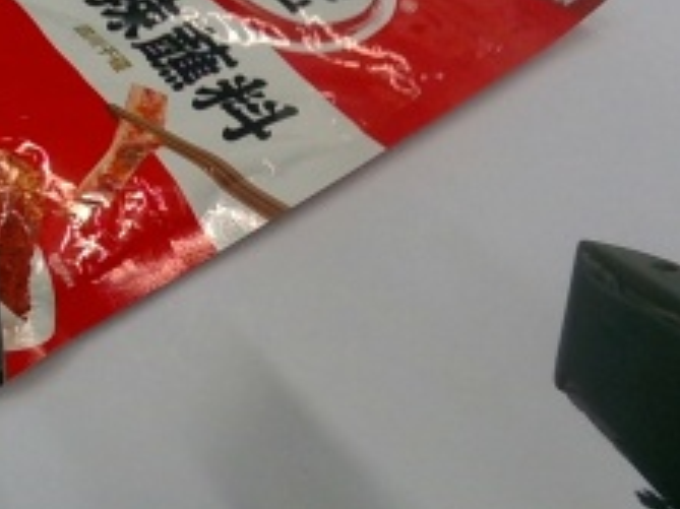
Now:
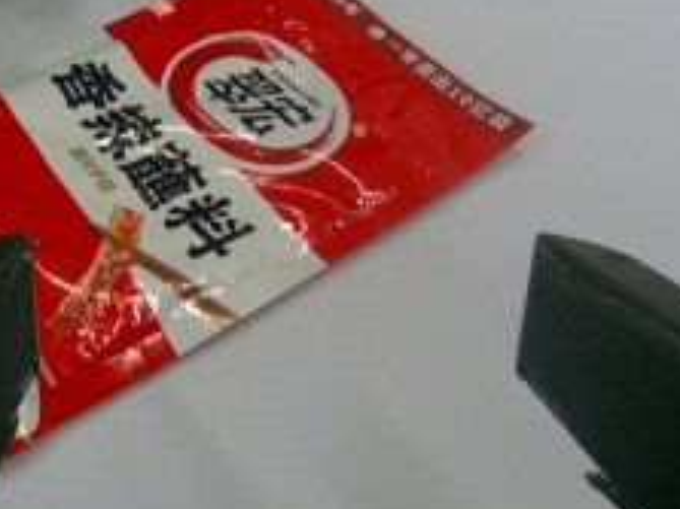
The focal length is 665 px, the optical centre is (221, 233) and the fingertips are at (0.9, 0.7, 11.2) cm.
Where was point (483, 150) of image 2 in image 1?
[549, 27]
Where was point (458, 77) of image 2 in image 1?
out of view
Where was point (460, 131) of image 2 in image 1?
[522, 7]
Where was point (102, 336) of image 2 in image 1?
[126, 229]
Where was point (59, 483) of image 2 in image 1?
[77, 406]
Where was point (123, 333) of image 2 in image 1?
[151, 226]
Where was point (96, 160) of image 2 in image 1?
[105, 37]
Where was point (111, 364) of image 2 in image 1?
[139, 262]
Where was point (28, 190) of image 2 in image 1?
[28, 68]
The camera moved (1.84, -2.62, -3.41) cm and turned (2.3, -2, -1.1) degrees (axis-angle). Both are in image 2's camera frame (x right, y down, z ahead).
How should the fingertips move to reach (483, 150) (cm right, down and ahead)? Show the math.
In image 1: (549, 27)
Lens distortion: small
Corrected for the turn = (549, 27) rotated by (-2.3, 2, 1.1) degrees = (578, 59)
Parallax in x = 578 − 483 = 95 px
Pixels from centre = 578 − 221 = 357 px
Depth = (focal length × move right − pixels from centre × move ahead) ÷ parallax = (665 × 1.84 − 357 × (-3.41)) ÷ 95 = (1223.6 − (-1217.37)) ÷ 95 = 2440.97 ÷ 95 = 25.7 cm
Right of the camera = (x − centre x) × depth ÷ focal length = (483 − 221) × 25.7 ÷ 665 = 10.1 cm
Down from the camera = (y − centre y) × depth ÷ focal length = (150 − 233) × 25.7 ÷ 665 = -3.2 cm
Offset = (right, down, depth) − fingertips = (10.1, -3.2, 25.7) − (0.9, 0.7, 11.2) = (9.2, -3.9, 14.5) cm
Between the fingers? no
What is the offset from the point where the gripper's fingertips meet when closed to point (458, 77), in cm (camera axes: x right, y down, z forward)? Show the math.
In image 1: out of view, so can't triangulate
Depth by eye ≈ 27.1 cm
Right of the camera = (x − centre x) × depth ÷ focal length = (458 − 221) × 27.1 ÷ 665 = 9.7 cm
Down from the camera = (y − centre y) × depth ÷ focal length = (77 − 233) × 27.1 ÷ 665 = -6.4 cm
Offset = (right, down, depth) − fingertips = (9.7, -6.4, 27.1) − (0.9, 0.7, 11.2) = (8.8, -7.1, 15.9) cm
Between the fingers? no
